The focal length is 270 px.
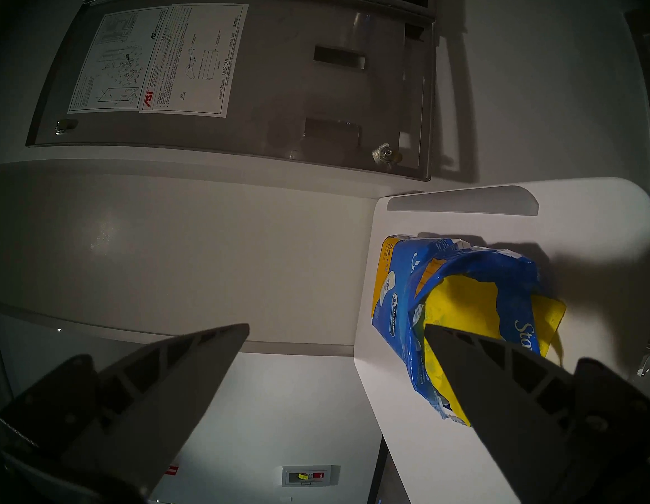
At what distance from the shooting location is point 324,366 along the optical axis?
239.2 centimetres

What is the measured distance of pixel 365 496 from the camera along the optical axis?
260.5cm

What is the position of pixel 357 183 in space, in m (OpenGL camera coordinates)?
(0.066, 0.137, -0.537)

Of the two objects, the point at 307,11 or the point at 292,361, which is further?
the point at 292,361

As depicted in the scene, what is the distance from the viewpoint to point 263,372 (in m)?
2.328

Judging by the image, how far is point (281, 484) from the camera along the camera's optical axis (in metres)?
2.463

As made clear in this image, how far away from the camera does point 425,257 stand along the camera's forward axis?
0.264 m

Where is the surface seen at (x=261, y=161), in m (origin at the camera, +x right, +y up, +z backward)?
(-0.094, 0.133, -0.392)

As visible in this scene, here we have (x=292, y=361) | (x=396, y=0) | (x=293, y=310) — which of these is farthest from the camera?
(x=292, y=361)

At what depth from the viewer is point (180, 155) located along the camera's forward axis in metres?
0.392

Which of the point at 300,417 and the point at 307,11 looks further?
the point at 300,417

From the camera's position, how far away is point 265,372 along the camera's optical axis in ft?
7.640

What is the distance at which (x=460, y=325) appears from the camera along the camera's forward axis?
0.167 m

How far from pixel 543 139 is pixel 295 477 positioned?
330.6 cm

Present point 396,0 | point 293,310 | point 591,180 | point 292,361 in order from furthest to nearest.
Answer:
1. point 292,361
2. point 293,310
3. point 396,0
4. point 591,180

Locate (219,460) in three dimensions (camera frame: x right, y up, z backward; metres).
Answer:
(-1.059, -2.063, -2.384)

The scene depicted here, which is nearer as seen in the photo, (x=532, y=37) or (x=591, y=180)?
(x=591, y=180)

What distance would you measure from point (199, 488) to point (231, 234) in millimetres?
3240

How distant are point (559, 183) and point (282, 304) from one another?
2.218 feet

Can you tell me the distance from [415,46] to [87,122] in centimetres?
54.4

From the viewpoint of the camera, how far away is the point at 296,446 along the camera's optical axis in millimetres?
2435

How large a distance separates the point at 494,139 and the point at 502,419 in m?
0.560

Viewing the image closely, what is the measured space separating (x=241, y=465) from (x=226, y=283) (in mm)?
2686
